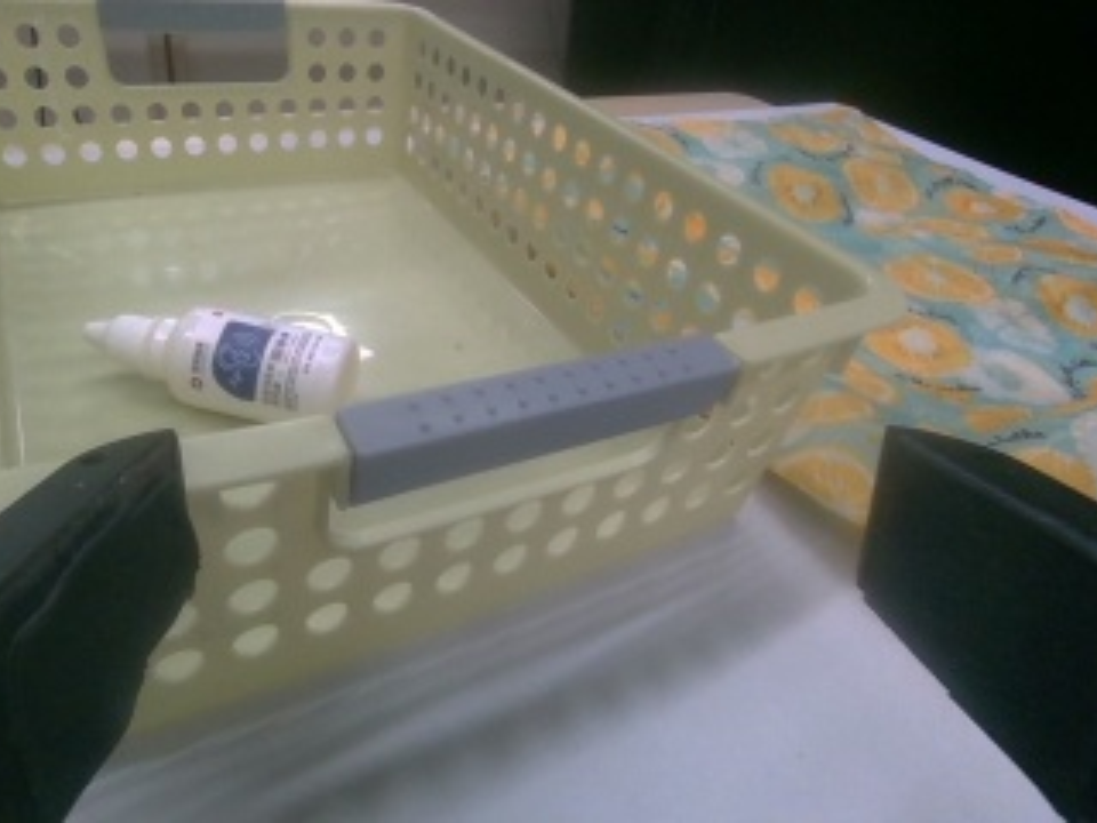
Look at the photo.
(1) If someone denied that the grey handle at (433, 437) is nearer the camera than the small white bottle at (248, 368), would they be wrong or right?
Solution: wrong
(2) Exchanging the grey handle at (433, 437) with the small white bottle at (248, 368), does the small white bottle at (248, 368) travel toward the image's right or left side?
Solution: right
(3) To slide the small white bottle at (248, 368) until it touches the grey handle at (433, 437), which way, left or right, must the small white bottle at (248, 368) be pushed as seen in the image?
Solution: right
